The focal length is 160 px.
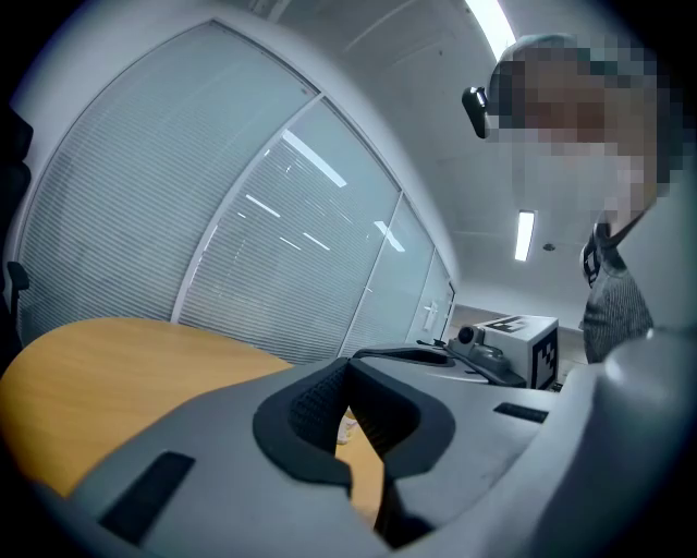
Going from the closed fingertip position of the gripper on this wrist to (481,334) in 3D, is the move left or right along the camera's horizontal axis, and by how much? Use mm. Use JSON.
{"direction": "right", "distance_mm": 129}

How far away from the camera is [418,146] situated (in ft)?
5.388

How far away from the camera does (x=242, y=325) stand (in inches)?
30.37

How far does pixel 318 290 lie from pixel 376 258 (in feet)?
1.932

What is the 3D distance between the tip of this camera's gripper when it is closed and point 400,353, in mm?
63

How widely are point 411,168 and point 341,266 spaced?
4.747 ft

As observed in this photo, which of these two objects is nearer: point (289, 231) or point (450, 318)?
point (289, 231)

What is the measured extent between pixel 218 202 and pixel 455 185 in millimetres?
2980

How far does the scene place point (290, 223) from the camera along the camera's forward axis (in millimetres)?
871

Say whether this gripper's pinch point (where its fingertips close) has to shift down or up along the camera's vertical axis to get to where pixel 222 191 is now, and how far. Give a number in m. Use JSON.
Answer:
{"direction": "up", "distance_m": 0.477}

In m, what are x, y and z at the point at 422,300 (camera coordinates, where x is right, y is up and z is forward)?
(1.009, -0.265, 2.103)

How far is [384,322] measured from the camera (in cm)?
159.1

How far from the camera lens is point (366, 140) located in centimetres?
107.5

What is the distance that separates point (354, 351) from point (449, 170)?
2.733m

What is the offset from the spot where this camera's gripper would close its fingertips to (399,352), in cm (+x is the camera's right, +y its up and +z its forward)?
(4.3, -1.7, 3.9)

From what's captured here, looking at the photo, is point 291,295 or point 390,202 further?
point 390,202

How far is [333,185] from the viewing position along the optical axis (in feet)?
3.294

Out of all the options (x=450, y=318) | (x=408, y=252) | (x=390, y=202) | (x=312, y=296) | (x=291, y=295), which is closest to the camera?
(x=291, y=295)

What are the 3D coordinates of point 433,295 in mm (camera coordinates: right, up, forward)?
(1355, -238, 2394)

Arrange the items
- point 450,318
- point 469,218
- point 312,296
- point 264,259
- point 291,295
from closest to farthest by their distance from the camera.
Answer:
1. point 264,259
2. point 291,295
3. point 312,296
4. point 469,218
5. point 450,318

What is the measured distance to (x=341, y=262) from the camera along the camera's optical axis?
114.0 centimetres

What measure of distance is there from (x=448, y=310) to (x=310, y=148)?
3630mm

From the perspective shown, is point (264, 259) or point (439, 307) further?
point (439, 307)

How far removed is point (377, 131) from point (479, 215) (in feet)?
7.937

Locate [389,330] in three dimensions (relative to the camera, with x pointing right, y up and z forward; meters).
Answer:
(0.444, -0.531, 1.671)

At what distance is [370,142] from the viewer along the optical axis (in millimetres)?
1098

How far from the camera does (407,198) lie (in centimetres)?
154.1
